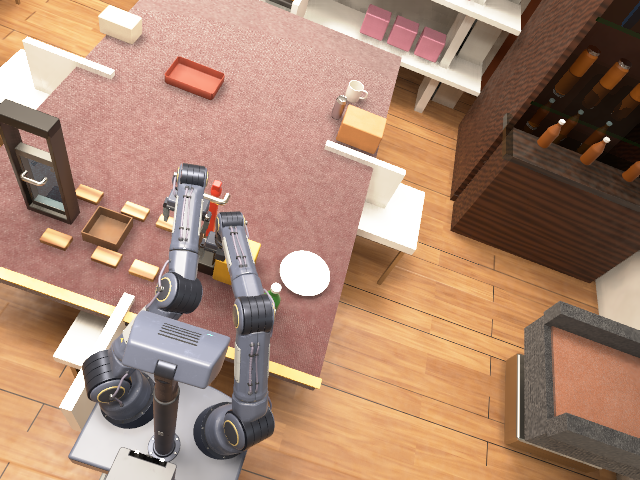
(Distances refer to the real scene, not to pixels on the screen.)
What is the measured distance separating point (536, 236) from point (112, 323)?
2.732 m

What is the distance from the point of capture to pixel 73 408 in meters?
1.602

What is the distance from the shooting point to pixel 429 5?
383.1 centimetres

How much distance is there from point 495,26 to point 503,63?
35.4 centimetres

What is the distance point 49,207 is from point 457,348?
2.307 metres

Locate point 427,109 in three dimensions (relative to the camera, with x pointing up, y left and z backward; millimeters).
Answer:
(1107, -912, -4221)

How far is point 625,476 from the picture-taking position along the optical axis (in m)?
2.767

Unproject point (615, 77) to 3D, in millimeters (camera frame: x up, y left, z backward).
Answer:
(1031, -1875, -3158)

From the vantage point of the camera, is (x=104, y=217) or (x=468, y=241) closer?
(x=104, y=217)

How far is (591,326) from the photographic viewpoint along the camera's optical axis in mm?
2578

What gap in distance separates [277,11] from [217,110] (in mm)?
1018

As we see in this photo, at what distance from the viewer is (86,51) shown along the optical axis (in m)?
3.550

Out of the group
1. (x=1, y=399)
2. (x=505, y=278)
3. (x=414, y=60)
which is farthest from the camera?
(x=414, y=60)

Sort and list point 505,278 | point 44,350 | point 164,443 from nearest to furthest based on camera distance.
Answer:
1. point 164,443
2. point 44,350
3. point 505,278

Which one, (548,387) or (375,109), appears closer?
(548,387)

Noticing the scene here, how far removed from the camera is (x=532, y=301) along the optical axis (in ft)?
11.052

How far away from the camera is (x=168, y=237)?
6.742 ft

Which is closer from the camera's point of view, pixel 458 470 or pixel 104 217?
pixel 104 217

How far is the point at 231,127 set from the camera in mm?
2484

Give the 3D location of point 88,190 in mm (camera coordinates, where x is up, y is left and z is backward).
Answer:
(204, 953, -2048)

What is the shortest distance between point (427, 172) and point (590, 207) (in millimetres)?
1163

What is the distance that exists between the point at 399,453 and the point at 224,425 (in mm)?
1532

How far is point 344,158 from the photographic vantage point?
101.30 inches
